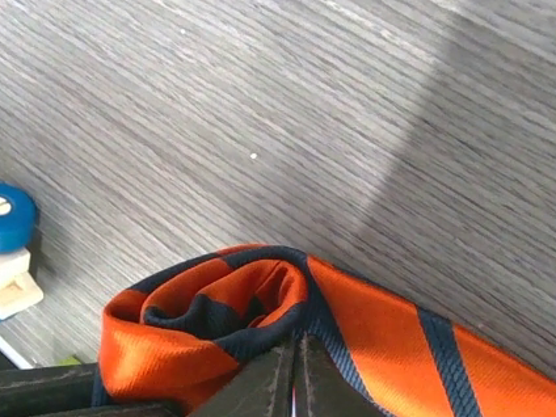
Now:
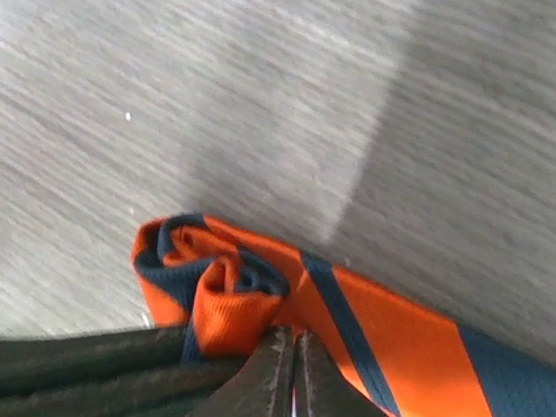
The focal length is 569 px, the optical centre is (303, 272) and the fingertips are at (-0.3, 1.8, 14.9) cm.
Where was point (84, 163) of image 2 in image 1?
[197, 196]
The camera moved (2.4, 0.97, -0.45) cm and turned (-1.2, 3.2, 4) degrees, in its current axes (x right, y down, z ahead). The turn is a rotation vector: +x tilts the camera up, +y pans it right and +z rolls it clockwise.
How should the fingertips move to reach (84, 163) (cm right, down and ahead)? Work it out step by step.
Match in image 1: (197, 196)
Lens distortion: small
Corrected for the turn = (197, 196) rotated by (1.2, -3.2, -4) degrees = (158, 192)
Parallax in x = 158 - 84 = 74 px
Pixels from centre = 158 - 303 = -145 px
Depth = (focal length * move right - pixels from centre * move ahead) / parallax = (569 * 2.4 - (-145) * (-0.45)) / 74 = (1365.6 - 65.25) / 74 = 1300.35 / 74 = 17.6 cm
Right of the camera = (x - centre x) * depth / focal length = (84 - 303) * 17.6 / 569 = -6.8 cm
Down from the camera = (y - centre y) * depth / focal length = (163 - 272) * 17.6 / 569 = -3.4 cm
From the fingertips = (right, down, depth) - fingertips = (-6.8, -3.4, 17.6) - (-0.3, 1.8, 14.9) = (-6.5, -5.2, 2.7) cm
Would the fingertips close on that exact spot? no
